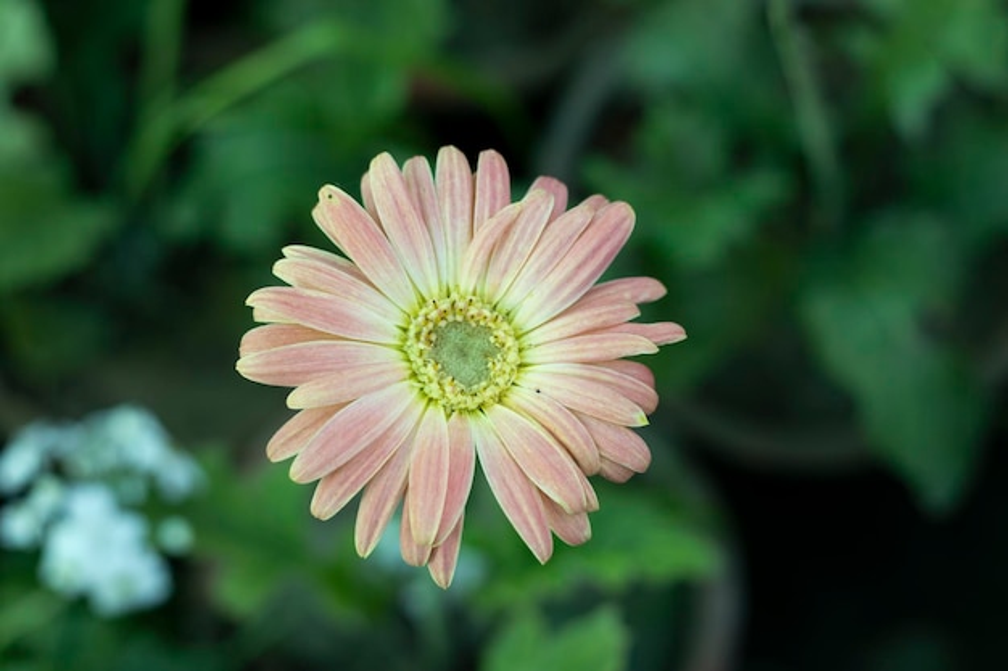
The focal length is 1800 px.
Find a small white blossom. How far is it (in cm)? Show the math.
Pixel: (103, 554)
Edge pixels: (63, 514), (152, 604)
Span in the image = √((152 − 63)² + (604 − 514)²) = 127 px
Actual span ≈ 3.1 cm
Distance = focal length × actual span ÷ span in the image = 1800 × 3.1 ÷ 127 = 43.9 cm
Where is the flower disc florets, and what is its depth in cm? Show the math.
Pixel: (461, 353)
Edge pixels: (427, 303), (496, 401)
Span in the image = √((496 − 427)² + (401 − 303)²) = 120 px
Actual span ≈ 2.3 cm
Distance = focal length × actual span ÷ span in the image = 1800 × 2.3 ÷ 120 = 34.5 cm
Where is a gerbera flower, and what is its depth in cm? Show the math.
Pixel: (459, 356)
Edge pixels: (247, 333), (652, 378)
Span in the image = √((652 − 247)² + (378 − 333)²) = 407 px
Actual span ≈ 7.3 cm
Distance = focal length × actual span ÷ span in the image = 1800 × 7.3 ÷ 407 = 32.3 cm
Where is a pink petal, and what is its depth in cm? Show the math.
Pixel: (311, 361)
Edge pixels: (237, 369), (393, 351)
Span in the image = √((393 − 237)² + (369 − 351)²) = 157 px
Actual span ≈ 2.7 cm
Distance = focal length × actual span ÷ span in the image = 1800 × 2.7 ÷ 157 = 31.0 cm
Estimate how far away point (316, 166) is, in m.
0.528
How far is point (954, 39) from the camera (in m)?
0.488
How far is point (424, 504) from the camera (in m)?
0.308
